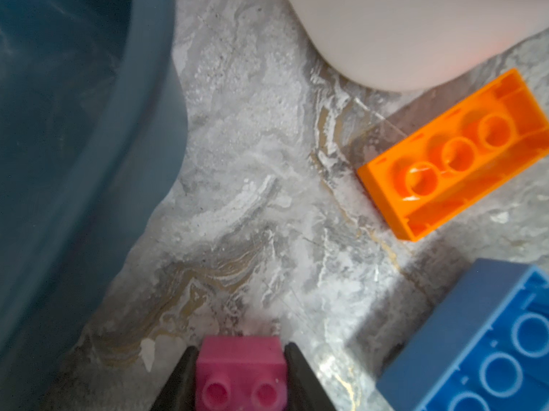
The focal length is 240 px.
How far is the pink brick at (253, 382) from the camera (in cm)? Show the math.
True size: about 3.0 cm
Opposite edges: (196, 382), (286, 382)
Apparent size = 286 - 196 = 90 px
Distance from the camera = focal length * true size / apparent size = 240 * 3.0 / 90 = 8.0 cm
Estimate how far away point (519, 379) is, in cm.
8.0
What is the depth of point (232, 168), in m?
0.104
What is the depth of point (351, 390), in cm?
10.0
